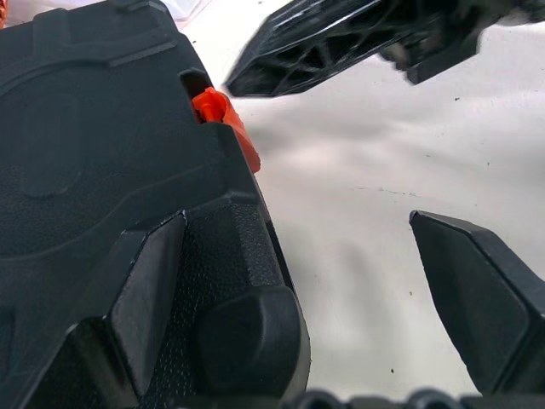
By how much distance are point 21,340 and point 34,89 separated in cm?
11.1

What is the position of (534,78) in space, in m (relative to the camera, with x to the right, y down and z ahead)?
(0.177, -0.088, 0.222)

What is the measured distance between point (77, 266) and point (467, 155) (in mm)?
201

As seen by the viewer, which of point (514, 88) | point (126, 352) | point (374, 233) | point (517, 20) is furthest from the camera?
point (514, 88)

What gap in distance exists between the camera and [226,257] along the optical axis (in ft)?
0.305

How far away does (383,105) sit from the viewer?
21.7 cm

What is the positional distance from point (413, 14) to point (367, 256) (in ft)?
0.340

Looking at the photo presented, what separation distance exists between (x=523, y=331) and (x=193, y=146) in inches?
4.03

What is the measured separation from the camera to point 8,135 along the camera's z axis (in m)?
0.131

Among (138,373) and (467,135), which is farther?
(467,135)

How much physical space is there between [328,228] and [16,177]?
0.135 m

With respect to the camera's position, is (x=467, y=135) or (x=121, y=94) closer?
(x=121, y=94)

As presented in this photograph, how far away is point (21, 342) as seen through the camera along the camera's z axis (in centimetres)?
9.0

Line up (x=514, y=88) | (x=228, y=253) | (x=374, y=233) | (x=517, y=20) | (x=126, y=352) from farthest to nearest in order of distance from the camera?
(x=514, y=88) → (x=374, y=233) → (x=517, y=20) → (x=228, y=253) → (x=126, y=352)

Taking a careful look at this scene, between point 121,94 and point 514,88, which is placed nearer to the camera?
point 121,94

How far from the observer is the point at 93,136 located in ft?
0.409

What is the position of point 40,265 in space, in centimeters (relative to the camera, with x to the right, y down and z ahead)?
(-7.2, 1.8, 10.1)

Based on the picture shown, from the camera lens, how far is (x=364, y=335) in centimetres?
14.3

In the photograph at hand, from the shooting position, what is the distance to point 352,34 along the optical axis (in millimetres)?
116

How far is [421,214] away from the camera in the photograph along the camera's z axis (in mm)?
97

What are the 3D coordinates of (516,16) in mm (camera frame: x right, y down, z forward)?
(94, -74, 126)

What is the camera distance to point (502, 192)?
177 mm

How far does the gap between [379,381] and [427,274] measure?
64 mm
